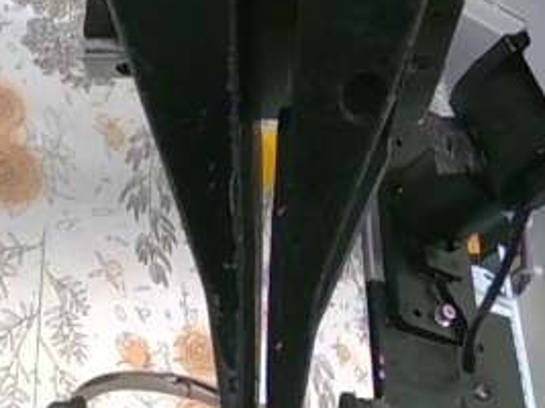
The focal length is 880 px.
[request] distance from camera to the spot at (147,151)? Give it in millimeters.
[reply] 515mm
[request] Please report the distance between the lens and the spot at (529,45). Give it in millimeters.
[reply] 505mm
[request] How far would I have to move to get from the spot at (503,282) to the spot at (147,151) in a straight line? Give it in millimeters.
[reply] 277mm
[request] Out of the spot at (503,282) and the spot at (113,3), which one is the farther away?
[reply] The spot at (503,282)
[request] I want to know how far the spot at (390,268) is from the camera. Give it in millimeters.
[reply] 566mm
[request] I want to know how far the spot at (123,256) is from the camera. Give it in millimeters.
[reply] 465mm
[request] How much distance lies between the spot at (123,256) and the spot at (529,45), point to point? Give it in millimeters.
[reply] 252mm
